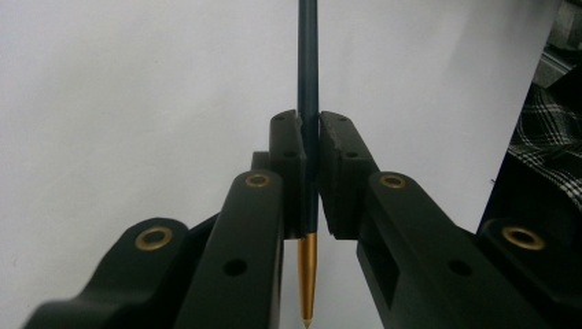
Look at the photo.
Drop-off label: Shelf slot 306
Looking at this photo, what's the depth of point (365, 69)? The camera is 20.5cm from point (365, 69).
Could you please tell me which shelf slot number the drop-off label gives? The label gives shelf slot 306.
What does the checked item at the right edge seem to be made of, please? Woven fabric
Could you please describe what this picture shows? A black two-fingered gripper holds a slim dark pen-like object with a gold-coloured tip over a plain pale surface, with some black and white checked fabric at the right.
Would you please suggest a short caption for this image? Robot gripper at work
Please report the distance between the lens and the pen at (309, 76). Around 11.9cm.
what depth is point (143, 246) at It's about 6.0cm away.
